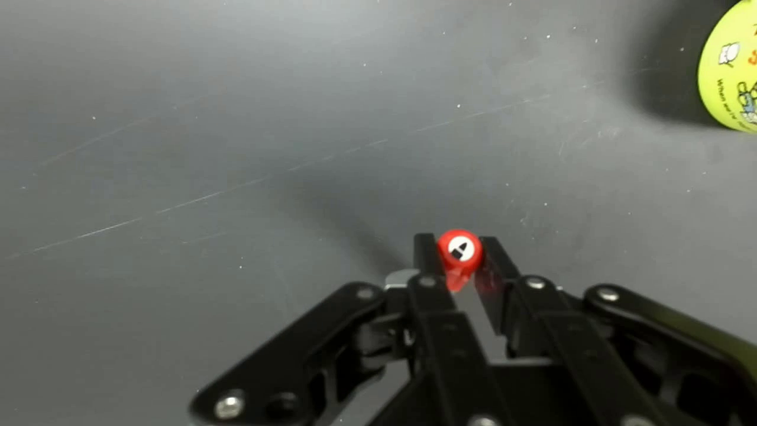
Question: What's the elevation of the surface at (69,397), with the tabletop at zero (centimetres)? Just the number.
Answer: 0.0

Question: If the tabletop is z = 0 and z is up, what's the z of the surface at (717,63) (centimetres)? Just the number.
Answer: 1.9

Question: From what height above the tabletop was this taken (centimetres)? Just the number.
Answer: 28.2

